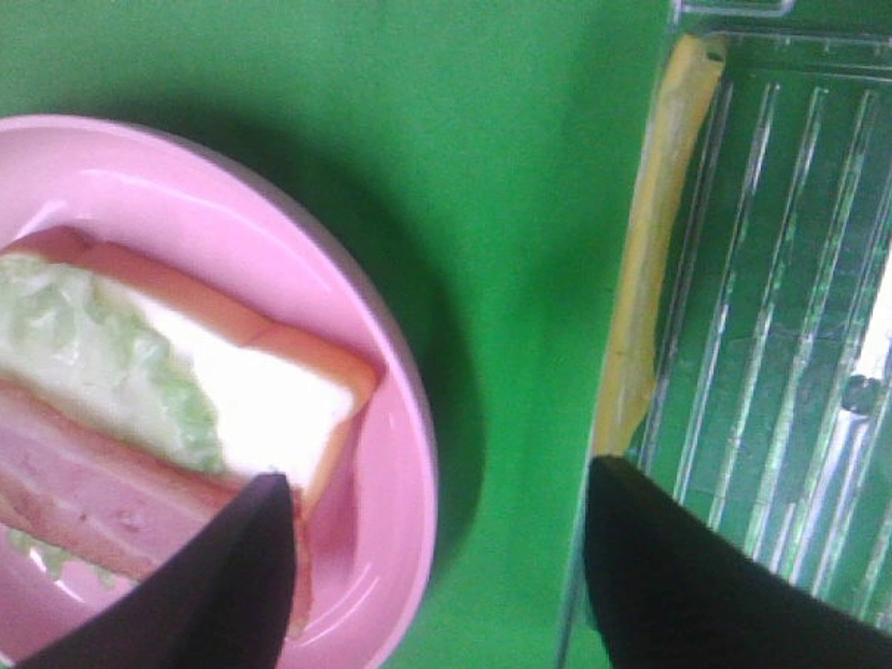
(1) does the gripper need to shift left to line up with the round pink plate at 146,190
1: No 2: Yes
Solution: 2
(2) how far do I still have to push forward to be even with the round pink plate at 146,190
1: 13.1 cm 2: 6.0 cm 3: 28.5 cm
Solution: 1
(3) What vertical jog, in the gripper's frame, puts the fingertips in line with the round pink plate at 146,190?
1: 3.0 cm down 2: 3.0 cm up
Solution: 2
